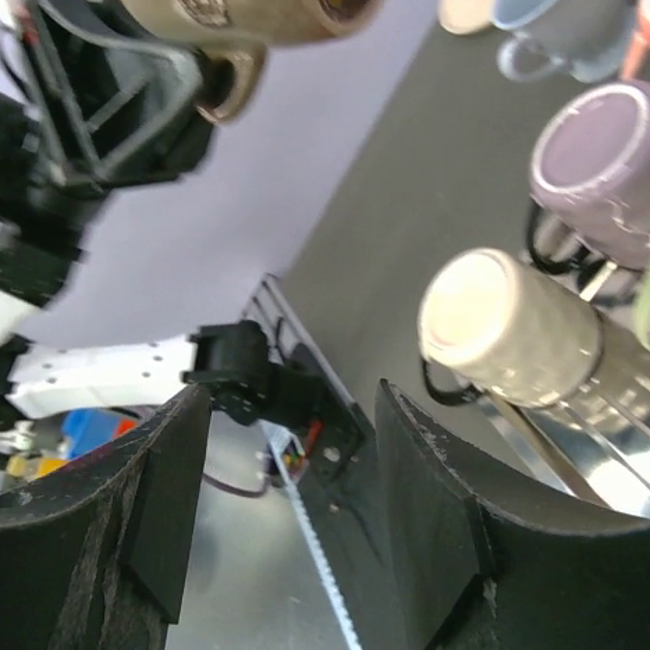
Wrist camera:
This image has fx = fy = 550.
How big is the gap between the gripper tips and the handle at (521, 45)?
~394 mm.

Forward distance along the gripper's pointing direction, fingertips to the mug at (230, 20)?
~111 mm.

Compared with the jaws, is the mug at (230, 20) on the left or the right?
Left.

